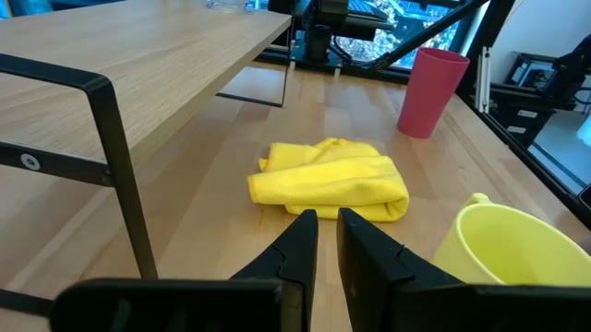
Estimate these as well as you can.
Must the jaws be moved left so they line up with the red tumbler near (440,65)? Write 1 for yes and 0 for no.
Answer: 0
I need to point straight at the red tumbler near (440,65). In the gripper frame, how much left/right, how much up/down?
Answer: right by 7.7 inches / up by 1.9 inches
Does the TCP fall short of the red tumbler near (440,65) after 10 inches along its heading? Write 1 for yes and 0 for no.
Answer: 1
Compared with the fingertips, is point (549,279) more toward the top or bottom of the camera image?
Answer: bottom
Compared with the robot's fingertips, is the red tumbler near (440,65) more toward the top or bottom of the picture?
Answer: top
